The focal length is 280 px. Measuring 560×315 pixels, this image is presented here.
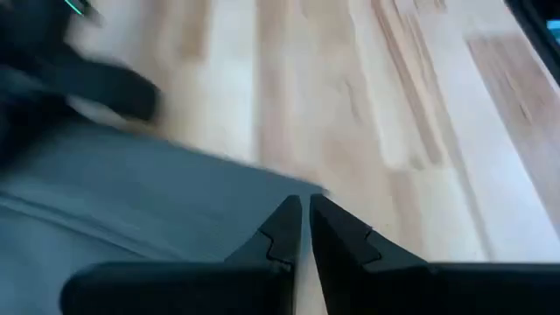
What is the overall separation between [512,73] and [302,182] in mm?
181

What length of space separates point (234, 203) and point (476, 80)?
200 mm

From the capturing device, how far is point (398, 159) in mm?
188

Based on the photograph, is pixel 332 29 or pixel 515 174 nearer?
pixel 515 174

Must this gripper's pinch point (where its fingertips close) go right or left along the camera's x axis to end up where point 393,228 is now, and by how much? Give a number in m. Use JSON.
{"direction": "right", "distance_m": 0.056}

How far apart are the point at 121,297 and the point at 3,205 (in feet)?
0.777

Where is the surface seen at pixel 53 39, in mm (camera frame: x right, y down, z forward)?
(-136, -72, 167)

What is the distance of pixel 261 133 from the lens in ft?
0.679

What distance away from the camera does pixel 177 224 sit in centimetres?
18.1

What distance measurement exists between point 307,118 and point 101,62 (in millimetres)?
135

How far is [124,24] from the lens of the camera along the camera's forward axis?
0.279m

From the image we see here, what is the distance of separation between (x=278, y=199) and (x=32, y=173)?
17.7 centimetres

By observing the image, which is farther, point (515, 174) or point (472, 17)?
point (472, 17)

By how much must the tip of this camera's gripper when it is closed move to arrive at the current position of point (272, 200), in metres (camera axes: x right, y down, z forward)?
(-0.016, 0.007, 0.073)

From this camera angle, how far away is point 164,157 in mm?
204

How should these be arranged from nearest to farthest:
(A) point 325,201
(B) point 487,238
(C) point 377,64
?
(A) point 325,201, (B) point 487,238, (C) point 377,64

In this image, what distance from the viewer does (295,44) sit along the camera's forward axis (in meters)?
0.246

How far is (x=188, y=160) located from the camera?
20.1 cm

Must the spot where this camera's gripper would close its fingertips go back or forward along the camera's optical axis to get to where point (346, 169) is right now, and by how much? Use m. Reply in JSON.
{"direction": "forward", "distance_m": 0.079}

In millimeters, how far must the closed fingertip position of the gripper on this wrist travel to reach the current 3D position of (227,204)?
88

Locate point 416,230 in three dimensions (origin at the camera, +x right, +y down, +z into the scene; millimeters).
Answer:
(79, 42, 166)

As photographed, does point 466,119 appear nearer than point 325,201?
No

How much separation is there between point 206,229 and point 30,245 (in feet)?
0.388

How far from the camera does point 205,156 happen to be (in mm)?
202

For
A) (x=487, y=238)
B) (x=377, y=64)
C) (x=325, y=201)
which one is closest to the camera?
(x=325, y=201)

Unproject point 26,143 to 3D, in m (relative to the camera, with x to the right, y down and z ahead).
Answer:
(-0.178, -0.012, 0.195)

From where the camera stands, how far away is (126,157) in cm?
20.6
